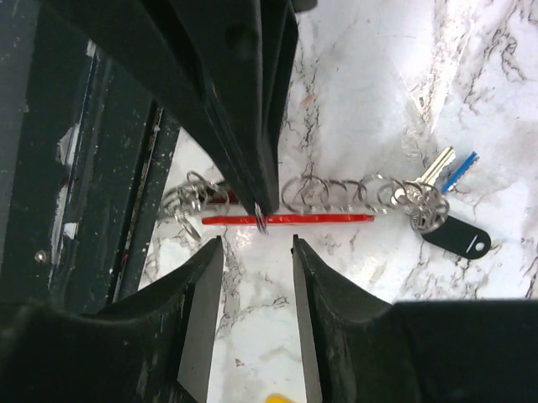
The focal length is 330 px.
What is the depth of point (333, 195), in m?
0.241
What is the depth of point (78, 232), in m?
0.304
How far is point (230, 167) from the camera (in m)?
0.114
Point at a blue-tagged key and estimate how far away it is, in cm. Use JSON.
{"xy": [473, 157], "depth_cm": 21.4}
